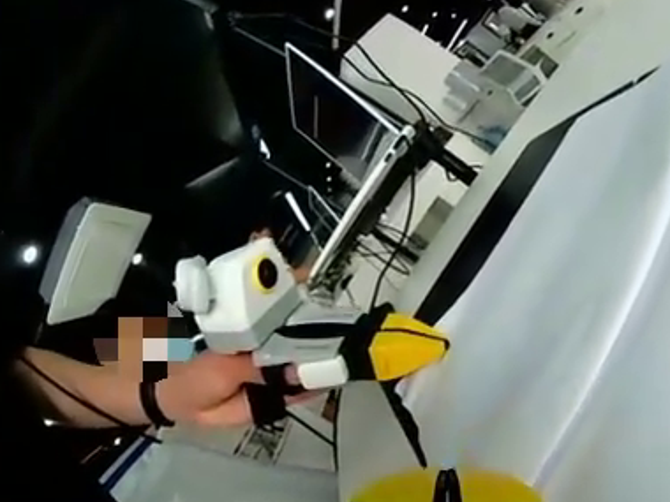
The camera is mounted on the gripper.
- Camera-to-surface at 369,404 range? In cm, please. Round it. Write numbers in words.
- Thirty-two centimetres
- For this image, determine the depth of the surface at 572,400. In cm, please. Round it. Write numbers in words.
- Nine centimetres
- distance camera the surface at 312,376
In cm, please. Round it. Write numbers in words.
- Twenty-three centimetres
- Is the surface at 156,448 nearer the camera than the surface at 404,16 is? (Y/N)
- Y
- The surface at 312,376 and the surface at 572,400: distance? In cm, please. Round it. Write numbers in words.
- Seventeen centimetres
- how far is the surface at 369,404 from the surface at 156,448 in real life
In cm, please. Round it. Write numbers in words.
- Twenty-two centimetres
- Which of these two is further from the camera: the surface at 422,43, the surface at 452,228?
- The surface at 422,43
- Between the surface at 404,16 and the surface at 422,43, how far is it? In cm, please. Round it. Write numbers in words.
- Eighty-one centimetres
